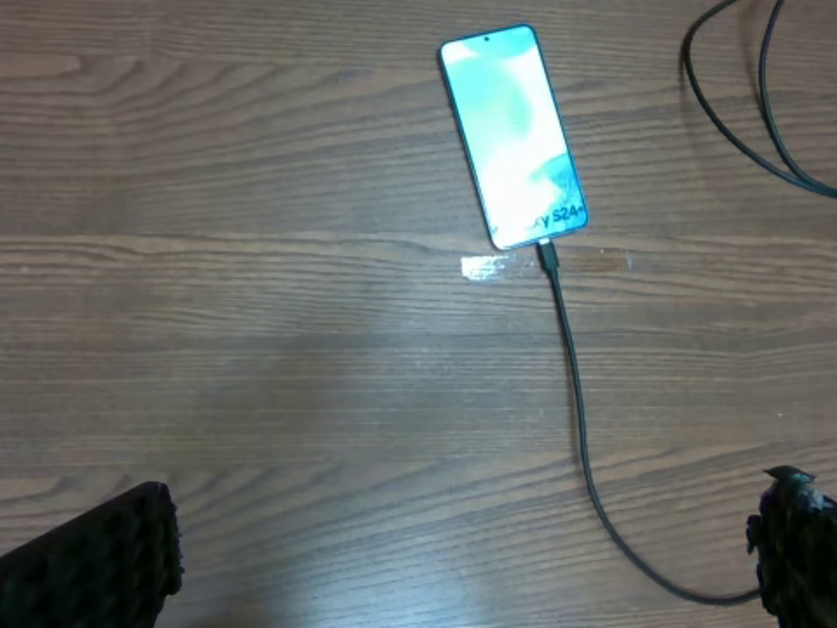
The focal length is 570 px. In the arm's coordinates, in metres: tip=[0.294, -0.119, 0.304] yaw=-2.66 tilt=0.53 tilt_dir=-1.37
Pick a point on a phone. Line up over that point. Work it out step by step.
Phone: pixel (497, 84)
Spot straight below the gripper: (378, 383)
Offset right in the image ≈ 0.082 m
Offset up in the image ≈ 0.218 m
Image right, in the arm's axes = (cos(yaw), sin(yaw)) = (cos(-2.66), sin(-2.66)) = (-0.886, -0.463)
Image up, in the arm's axes = (-sin(yaw), cos(yaw)) = (0.463, -0.886)
Move = offset right × image right + offset up × image up = 0.082 × (-0.886, -0.463) + 0.218 × (0.463, -0.886) = (0.028, -0.231) m
Target = tip + move = (0.294, -0.119) + (0.028, -0.231) = (0.322, -0.350) m
Distance to move = √(0.028² + (-0.231)²) = 0.233 m
Lined up before moving (within 0.02 m)? 0.233 ≥ 0.02, so no
